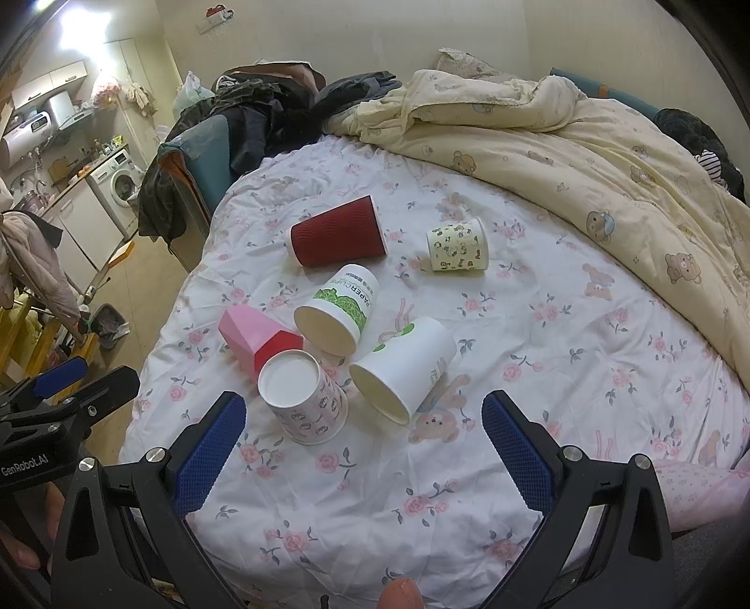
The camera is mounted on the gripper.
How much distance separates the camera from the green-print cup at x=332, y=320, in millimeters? Around 265 mm.
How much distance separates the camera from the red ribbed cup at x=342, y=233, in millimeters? Around 356 mm.
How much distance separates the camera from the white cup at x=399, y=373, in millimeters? Around 218 mm.
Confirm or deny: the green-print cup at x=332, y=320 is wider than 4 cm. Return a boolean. True
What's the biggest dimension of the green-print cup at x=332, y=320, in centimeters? Around 9.7 cm.
